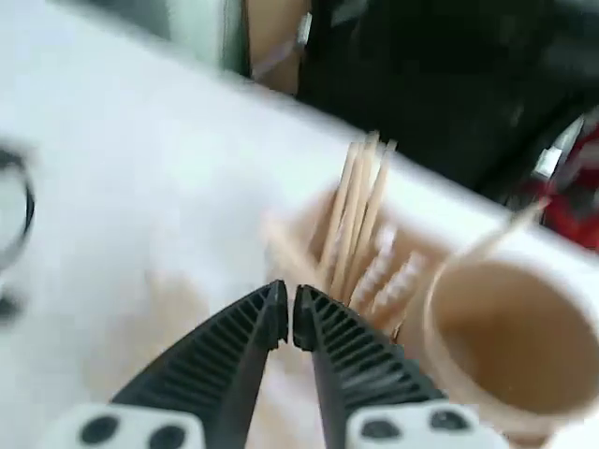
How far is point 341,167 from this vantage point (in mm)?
467

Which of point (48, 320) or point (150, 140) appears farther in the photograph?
point (150, 140)

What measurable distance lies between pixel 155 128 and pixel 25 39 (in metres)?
0.226

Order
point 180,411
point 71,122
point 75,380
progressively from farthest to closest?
point 71,122, point 75,380, point 180,411

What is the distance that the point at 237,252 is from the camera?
0.384m

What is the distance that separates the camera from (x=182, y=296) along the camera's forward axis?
0.351 meters

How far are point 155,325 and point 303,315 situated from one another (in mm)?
248

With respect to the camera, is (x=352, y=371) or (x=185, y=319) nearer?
(x=352, y=371)

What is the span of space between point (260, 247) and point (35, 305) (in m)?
0.183

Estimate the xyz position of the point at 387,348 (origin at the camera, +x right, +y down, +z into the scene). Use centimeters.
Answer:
(1.9, 2.9, 10.0)

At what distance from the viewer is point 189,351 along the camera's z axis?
98 millimetres

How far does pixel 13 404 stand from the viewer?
287mm

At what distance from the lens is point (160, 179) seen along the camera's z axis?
16.44 inches

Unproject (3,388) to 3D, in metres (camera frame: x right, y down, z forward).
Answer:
(-0.212, 0.114, 0.291)

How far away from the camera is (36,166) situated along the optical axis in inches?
15.83

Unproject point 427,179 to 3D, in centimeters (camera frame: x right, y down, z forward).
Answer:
(13.5, -5.2, 48.0)

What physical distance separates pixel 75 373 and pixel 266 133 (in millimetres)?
299

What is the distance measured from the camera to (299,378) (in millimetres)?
328

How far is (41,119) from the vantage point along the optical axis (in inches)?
17.31

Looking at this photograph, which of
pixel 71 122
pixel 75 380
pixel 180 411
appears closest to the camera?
pixel 180 411

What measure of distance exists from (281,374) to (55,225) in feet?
0.763

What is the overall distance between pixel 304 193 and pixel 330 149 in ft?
0.247

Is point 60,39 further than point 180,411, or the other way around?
point 60,39
